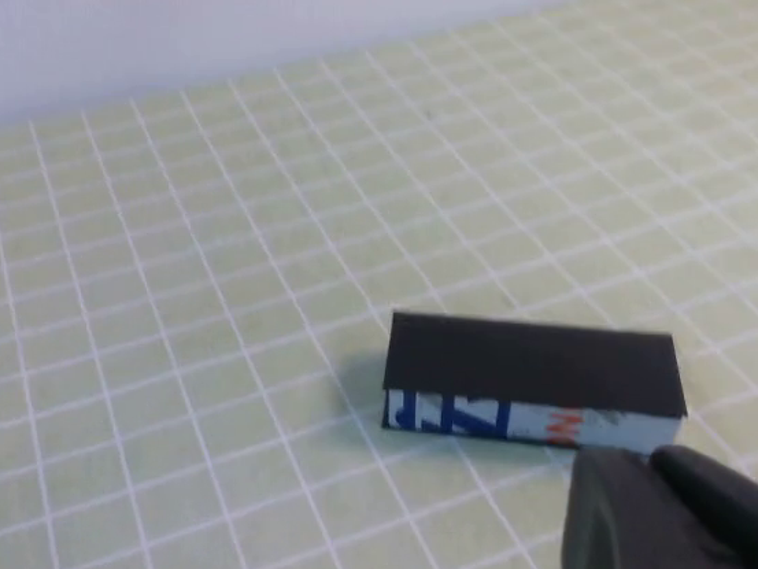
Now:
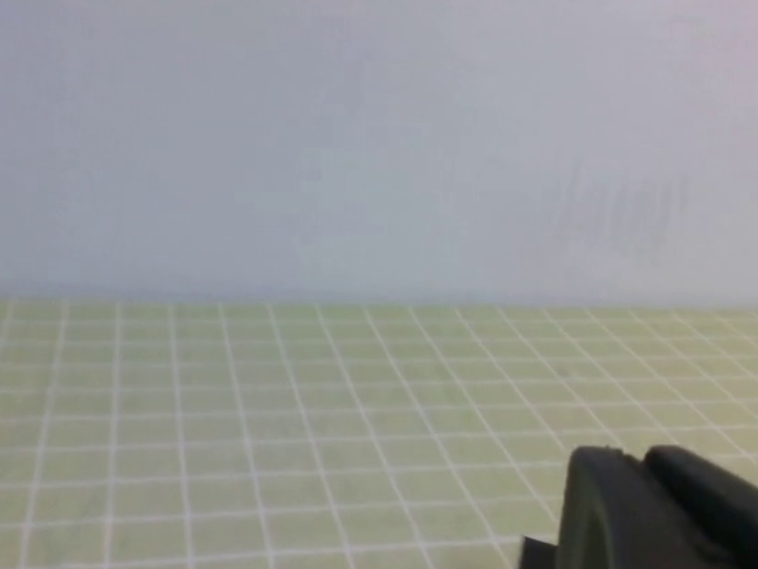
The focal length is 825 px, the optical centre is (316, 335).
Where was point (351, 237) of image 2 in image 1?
[195, 11]
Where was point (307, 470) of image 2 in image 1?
[198, 282]
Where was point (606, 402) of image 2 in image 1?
[470, 139]
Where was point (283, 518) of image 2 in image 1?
[183, 336]
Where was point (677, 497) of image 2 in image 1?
on the gripper
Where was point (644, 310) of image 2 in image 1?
[508, 19]
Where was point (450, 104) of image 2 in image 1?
out of view
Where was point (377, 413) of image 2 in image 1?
[256, 205]
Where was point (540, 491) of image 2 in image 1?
[410, 251]
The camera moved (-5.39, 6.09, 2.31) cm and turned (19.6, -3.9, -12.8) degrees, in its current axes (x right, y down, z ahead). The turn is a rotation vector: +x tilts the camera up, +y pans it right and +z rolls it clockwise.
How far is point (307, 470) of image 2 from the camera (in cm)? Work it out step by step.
Match in image 1: (198, 282)
Lens distortion: small
Without the rotation = (198, 282) rotated by (-19.6, 3.9, 12.8) degrees = (235, 548)
Parallax in y = 548 - 470 = 78 px
Pixels from centre = 548 - 335 = 213 px
Depth = (focal length × move down - pixels from centre × move ahead) / parallax = (825 × 6.09 - 213 × 2.31) / 78 = (5024.25 - 492.03) / 78 = 4532.22 / 78 = 58.1 cm
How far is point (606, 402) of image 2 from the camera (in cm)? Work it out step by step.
Match in image 1: (470, 139)
Lens distortion: small
Without the rotation = (470, 139) rotated by (-19.6, 3.9, 12.8) degrees = (535, 467)
Parallax in x = 535 - 606 = -71 px
Pixels from centre = 535 - 316 = 219 px
Depth = (focal length × move right - pixels from centre × move ahead) / parallax = (825 × (-5.39) - 219 × 2.31) / (-71) = (-4446.75 - 505.89) / (-71) = -4952.64 / (-71) = 69.8 cm
